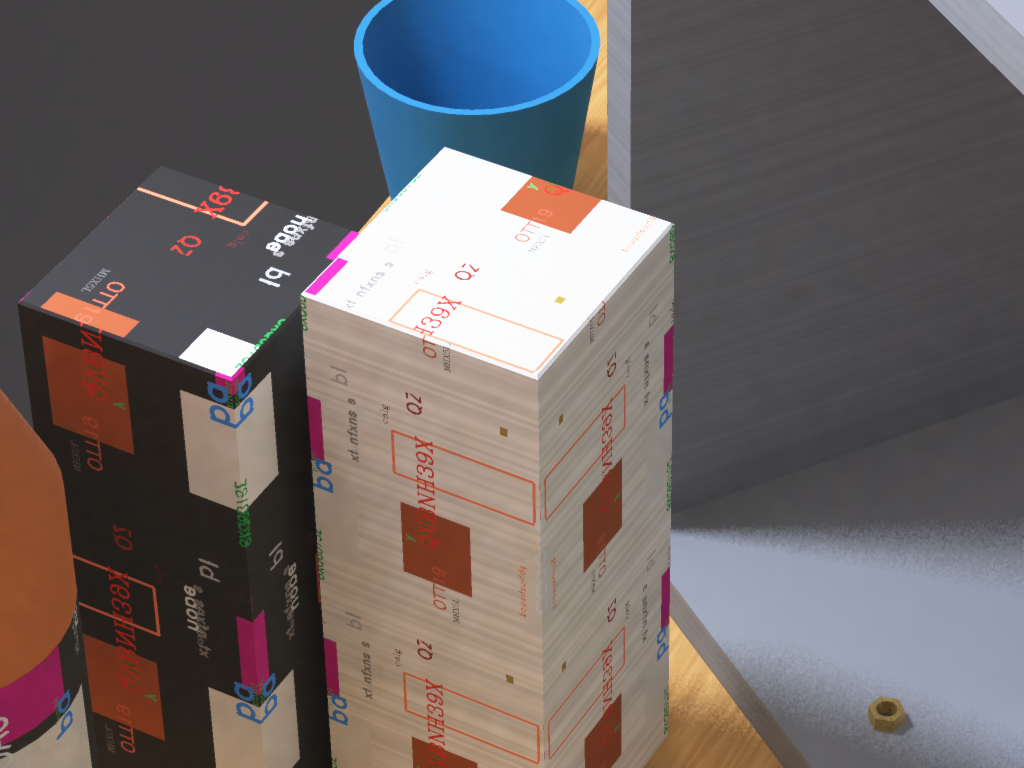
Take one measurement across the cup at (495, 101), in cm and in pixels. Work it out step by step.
Real size ≈ 7.6 cm
Edges: (366, 101), (589, 101)
Size in the image = 589 - 366 = 223 px
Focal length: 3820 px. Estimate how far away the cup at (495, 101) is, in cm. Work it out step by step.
Depth = focal length * real size / size in the image = 3820 * 7.6 / 223 = 130.2 cm
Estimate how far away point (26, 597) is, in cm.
96.0
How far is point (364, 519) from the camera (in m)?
1.05
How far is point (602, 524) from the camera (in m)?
1.06
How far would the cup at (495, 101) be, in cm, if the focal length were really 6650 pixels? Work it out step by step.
Depth = focal length * real size / size in the image = 6650 * 7.6 / 223 = 226.6 cm
